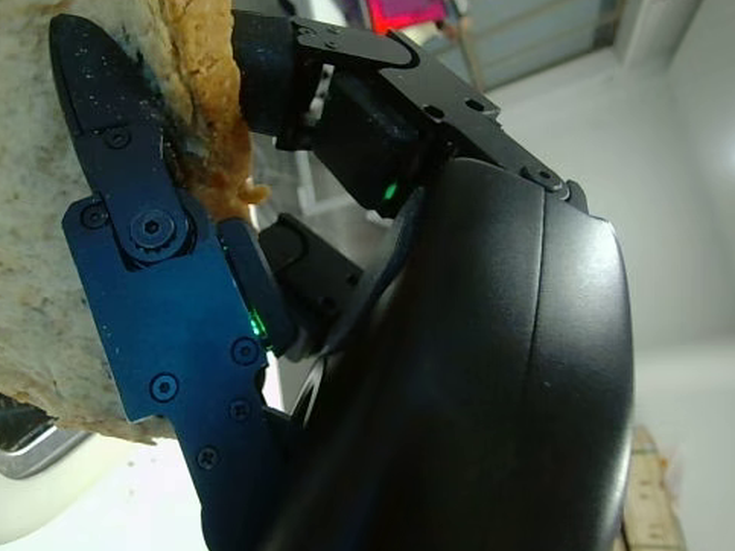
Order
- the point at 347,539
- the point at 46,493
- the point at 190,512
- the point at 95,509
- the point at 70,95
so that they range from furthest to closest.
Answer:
the point at 190,512, the point at 95,509, the point at 46,493, the point at 70,95, the point at 347,539

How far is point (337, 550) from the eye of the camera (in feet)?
0.169

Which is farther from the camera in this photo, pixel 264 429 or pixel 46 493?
pixel 46 493

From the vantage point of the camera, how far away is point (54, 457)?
0.157 meters

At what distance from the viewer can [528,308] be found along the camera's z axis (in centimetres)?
6.4

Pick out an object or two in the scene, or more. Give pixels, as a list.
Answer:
- bread [3, 166]

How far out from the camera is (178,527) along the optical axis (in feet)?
1.301

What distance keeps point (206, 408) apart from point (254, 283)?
21 mm

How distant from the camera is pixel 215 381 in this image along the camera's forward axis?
68 millimetres

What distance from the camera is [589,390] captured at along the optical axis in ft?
0.202

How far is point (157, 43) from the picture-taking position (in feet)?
0.267

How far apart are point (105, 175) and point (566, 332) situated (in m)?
0.072

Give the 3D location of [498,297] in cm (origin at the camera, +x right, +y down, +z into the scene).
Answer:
(1.7, 0.3, 6.3)

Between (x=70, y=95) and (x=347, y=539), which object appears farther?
(x=70, y=95)

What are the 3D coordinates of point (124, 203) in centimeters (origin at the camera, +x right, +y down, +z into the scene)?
(-3.9, -1.2, 6.9)

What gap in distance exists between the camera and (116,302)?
6.7cm
